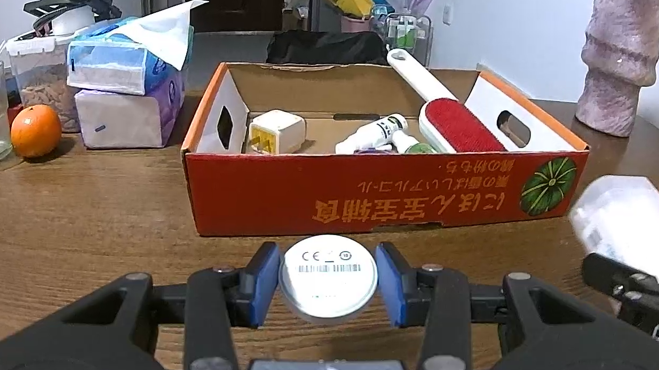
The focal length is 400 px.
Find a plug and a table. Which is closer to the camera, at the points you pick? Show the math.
Plug: pixel (277, 133), depth ≈ 37.9 cm
Table: pixel (65, 225), depth ≈ 27.6 cm
Depths: 27.6 < 37.9
Closer to the camera: table
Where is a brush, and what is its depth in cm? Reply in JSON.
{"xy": [444, 113], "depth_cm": 38.5}
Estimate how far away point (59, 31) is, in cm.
38.9
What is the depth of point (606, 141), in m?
0.499
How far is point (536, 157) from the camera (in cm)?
28.5
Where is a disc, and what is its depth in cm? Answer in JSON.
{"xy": [329, 282], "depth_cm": 12.8}
